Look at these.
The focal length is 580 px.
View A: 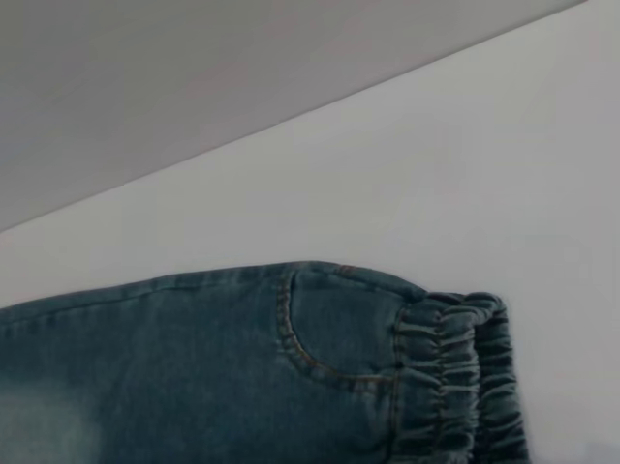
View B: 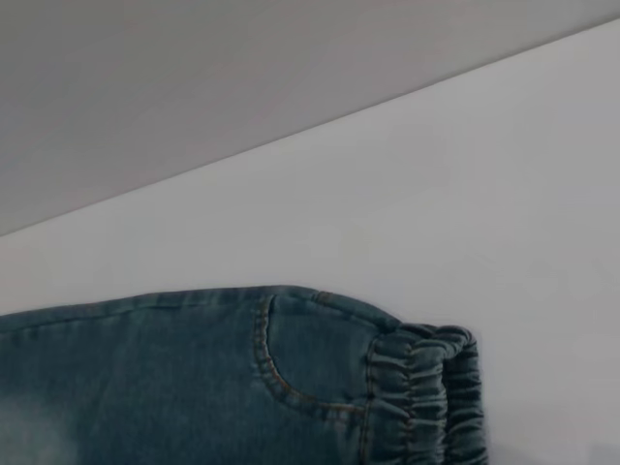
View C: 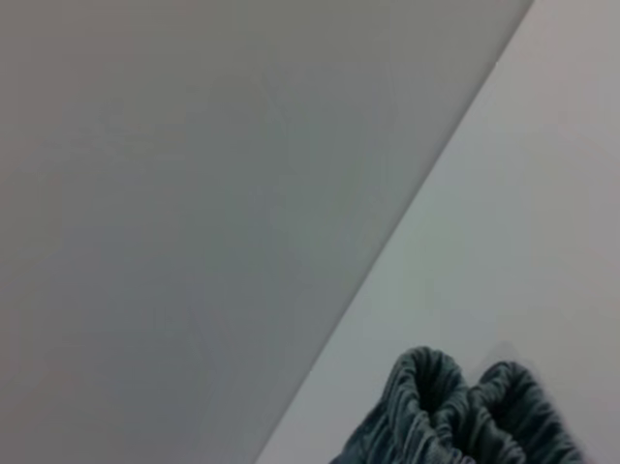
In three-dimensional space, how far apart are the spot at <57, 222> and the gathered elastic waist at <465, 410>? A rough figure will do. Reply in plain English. The segment joining the spot at <57, 222> and the gathered elastic waist at <465, 410> has a length of 9 inches.
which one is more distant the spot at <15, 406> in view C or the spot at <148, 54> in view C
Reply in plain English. As for the spot at <15, 406> in view C and the spot at <148, 54> in view C, the farther away is the spot at <15, 406> in view C.
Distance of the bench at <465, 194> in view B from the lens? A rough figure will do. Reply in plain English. The scene depth at the bench at <465, 194> in view B is 14 inches.
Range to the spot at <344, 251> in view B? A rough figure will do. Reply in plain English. The spot at <344, 251> in view B has a depth from the camera of 15 inches.
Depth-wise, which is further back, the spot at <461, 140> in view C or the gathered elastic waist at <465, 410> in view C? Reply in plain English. Comparing the spot at <461, 140> in view C with the gathered elastic waist at <465, 410> in view C, the object at greater depth is the spot at <461, 140> in view C.
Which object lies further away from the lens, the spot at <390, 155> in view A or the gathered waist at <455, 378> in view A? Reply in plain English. Between the gathered waist at <455, 378> in view A and the spot at <390, 155> in view A, the one that lies farther from the camera is the spot at <390, 155> in view A.
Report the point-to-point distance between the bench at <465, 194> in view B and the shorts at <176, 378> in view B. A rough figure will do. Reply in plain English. The distance from the bench at <465, 194> in view B to the shorts at <176, 378> in view B is 9 inches.
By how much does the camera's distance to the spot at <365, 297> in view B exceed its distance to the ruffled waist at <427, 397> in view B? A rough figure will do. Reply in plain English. Taking the ruffled waist at <427, 397> in view B as the reference, the spot at <365, 297> in view B is farther away by 3 inches.
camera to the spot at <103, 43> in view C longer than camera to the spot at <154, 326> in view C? no
